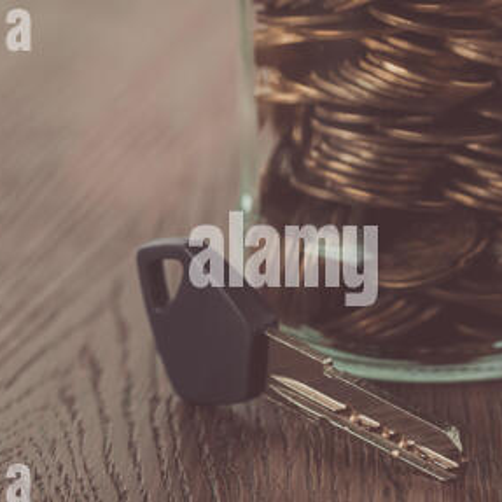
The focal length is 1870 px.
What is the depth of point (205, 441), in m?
0.347
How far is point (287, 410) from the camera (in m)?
0.354
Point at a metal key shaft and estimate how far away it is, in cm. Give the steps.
Location: (357, 408)
Endpoints: (268, 355), (459, 467)
Size in the image = sqrt((459 - 268)^2 + (467 - 355)^2) = 221 px
True size ≈ 3.9 cm
Distance = focal length * true size / size in the image = 1870 * 3.9 / 221 = 33.0 cm
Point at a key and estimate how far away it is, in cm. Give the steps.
Location: (271, 366)
Endpoints: (142, 289), (460, 471)
Size in the image = sqrt((460 - 142)^2 + (471 - 289)^2) = 366 px
True size ≈ 6.8 cm
Distance = focal length * true size / size in the image = 1870 * 6.8 / 366 = 34.7 cm
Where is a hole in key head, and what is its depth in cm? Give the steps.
Location: (165, 282)
Endpoints: (158, 310), (172, 259)
Size in the image = sqrt((172 - 158)^2 + (310 - 259)^2) = 53 px
True size ≈ 1.0 cm
Distance = focal length * true size / size in the image = 1870 * 1.0 / 53 = 35.3 cm
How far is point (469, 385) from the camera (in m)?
0.364
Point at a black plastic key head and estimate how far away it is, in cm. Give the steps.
Location: (205, 327)
Endpoints: (156, 242), (247, 399)
Size in the image = sqrt((247 - 156)^2 + (399 - 242)^2) = 181 px
True size ≈ 3.4 cm
Distance = focal length * true size / size in the image = 1870 * 3.4 / 181 = 35.1 cm
